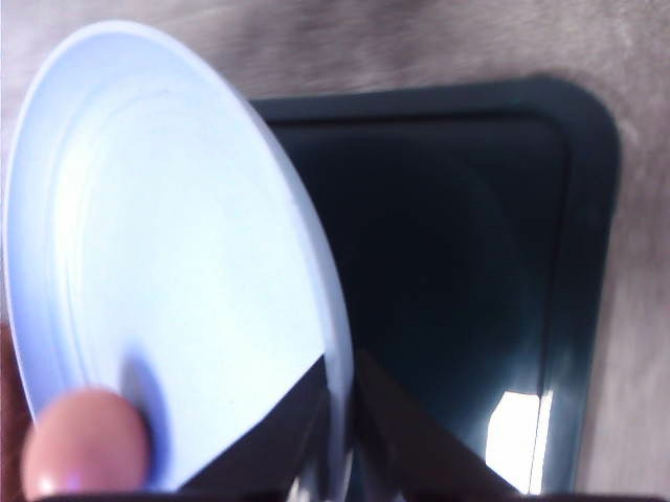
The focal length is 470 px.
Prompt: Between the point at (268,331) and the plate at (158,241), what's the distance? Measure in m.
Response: 0.065 m

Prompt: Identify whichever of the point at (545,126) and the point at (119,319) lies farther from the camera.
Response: The point at (119,319)

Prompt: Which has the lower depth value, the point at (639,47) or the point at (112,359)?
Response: The point at (639,47)

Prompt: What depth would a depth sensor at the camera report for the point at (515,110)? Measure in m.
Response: 0.143 m

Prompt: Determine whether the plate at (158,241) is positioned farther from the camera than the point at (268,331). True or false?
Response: True

